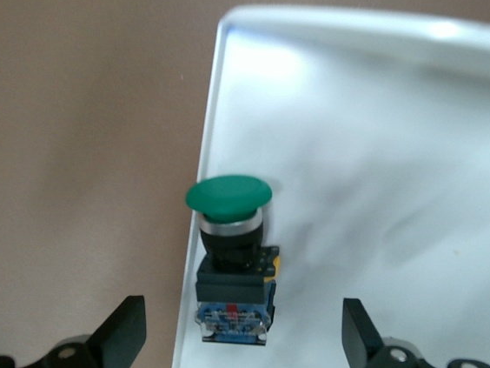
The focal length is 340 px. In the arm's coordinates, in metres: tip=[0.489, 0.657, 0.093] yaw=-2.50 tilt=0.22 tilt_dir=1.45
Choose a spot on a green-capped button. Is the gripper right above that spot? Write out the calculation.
Green-capped button: pixel (228, 199)
Where the gripper would land: (257, 274)
Error right in the picture: about -0.016 m
Error up in the picture: about 0.042 m
Picture right, in the arm's axes = (cos(yaw), sin(yaw)) = (cos(-2.50), sin(-2.50)) = (-0.801, -0.598)
Picture up, in the arm's axes = (-sin(yaw), cos(yaw)) = (0.598, -0.801)
Move = error right * picture right + error up * picture up = -0.016 * (-0.801, -0.598) + 0.042 * (0.598, -0.801) = (0.038, -0.024) m
Target = tip + move = (0.489, 0.657) + (0.038, -0.024) = (0.527, 0.633) m
Distance to move = sqrt(0.038^2 + (-0.024)^2) = 0.045 m
Lined up (within 0.02 m)? 0.045 >= 0.02, so no
